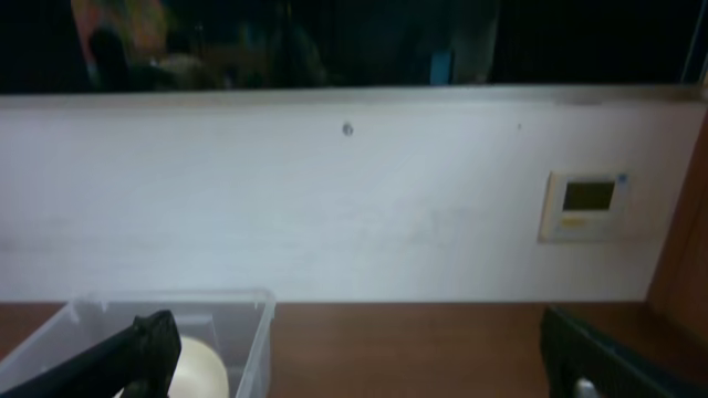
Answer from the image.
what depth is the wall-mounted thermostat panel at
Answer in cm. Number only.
62
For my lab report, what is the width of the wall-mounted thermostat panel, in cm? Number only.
14
